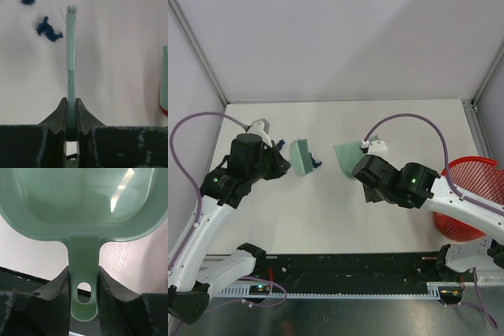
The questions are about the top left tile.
| the pale green brush at 71,45 depth (from camera) | 0.153 m |
| which farther the scrap at 48,30 vs point 155,88 | Point 155,88 |
| the pale green brush at 71,45 → the scrap at 48,30 length | 0.258 m |
| point 55,68 vs point 94,122 nearer | Point 94,122 |
